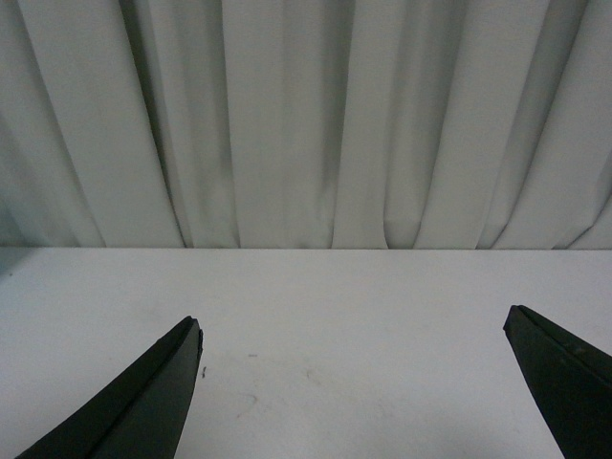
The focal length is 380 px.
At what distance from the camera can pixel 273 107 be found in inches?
17.32

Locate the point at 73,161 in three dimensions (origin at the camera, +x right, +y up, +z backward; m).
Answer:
(-0.296, 0.093, -0.479)

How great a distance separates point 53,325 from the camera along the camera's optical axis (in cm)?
46.4

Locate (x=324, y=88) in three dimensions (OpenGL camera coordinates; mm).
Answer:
(21, 168, -437)

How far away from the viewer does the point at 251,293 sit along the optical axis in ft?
1.696

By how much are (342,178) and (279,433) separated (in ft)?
0.999

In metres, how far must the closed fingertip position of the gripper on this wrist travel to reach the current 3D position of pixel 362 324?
0.381

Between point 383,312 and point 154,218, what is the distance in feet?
1.121

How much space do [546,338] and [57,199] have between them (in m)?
0.599

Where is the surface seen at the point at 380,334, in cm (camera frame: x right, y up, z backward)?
(8.8, -11.9, -45.4)

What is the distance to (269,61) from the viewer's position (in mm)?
409

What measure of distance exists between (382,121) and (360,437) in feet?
1.105

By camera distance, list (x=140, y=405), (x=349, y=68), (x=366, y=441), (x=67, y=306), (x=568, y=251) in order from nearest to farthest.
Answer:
(x=140, y=405) → (x=366, y=441) → (x=349, y=68) → (x=67, y=306) → (x=568, y=251)

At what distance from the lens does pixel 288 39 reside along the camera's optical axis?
0.401m

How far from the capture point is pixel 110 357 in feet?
1.386

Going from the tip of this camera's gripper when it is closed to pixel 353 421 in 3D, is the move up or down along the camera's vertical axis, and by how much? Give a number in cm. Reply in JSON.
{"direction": "down", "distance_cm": 15.3}

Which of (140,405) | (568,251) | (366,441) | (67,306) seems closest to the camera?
(140,405)

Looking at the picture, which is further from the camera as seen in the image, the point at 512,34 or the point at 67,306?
the point at 67,306

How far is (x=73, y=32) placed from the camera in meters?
0.392

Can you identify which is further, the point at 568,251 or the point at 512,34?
the point at 568,251

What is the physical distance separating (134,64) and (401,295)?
16.93 inches

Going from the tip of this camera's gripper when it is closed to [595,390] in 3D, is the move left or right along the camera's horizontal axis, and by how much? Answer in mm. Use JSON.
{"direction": "right", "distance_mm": 48}

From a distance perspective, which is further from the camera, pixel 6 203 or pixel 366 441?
pixel 6 203

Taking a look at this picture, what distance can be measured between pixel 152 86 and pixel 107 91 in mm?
49

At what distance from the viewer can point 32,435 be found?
34.3 centimetres

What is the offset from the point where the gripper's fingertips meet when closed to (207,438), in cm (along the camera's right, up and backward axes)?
(-9.7, -16.1, -23.9)

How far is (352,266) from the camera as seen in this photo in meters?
0.570
